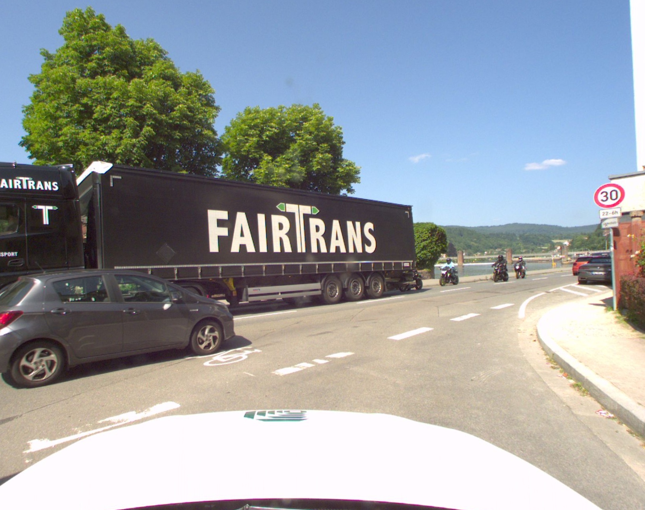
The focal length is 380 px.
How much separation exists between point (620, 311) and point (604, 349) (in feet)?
15.1

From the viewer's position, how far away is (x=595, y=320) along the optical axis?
9076 millimetres

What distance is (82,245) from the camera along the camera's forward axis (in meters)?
8.23

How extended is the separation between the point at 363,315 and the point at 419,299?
4.85m

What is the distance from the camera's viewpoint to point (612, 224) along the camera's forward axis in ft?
33.6

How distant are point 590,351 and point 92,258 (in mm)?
9609

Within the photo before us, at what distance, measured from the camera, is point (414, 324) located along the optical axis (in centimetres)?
918

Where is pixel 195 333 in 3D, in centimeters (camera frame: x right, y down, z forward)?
(-215, 129, 614)

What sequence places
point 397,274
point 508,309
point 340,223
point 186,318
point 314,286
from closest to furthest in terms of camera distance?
point 186,318 < point 508,309 < point 314,286 < point 340,223 < point 397,274

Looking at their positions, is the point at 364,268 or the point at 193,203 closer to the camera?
the point at 193,203

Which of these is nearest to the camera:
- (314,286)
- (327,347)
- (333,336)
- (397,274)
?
(327,347)

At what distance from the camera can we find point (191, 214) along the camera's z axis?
10117 mm

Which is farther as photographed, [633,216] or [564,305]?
[564,305]

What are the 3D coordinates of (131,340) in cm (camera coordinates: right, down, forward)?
(-287, 126, 538)

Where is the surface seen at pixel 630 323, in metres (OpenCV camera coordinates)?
(5.76, 1.29, 8.22)

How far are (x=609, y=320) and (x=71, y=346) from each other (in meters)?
10.1

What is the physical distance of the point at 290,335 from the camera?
7.93 metres

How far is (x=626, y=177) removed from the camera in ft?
35.2

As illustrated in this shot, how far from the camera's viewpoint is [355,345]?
701 centimetres

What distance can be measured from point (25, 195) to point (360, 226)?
36.3 ft

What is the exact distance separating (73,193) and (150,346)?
16.4 feet

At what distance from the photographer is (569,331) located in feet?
25.3

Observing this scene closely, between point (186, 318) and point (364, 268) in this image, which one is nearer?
point (186, 318)
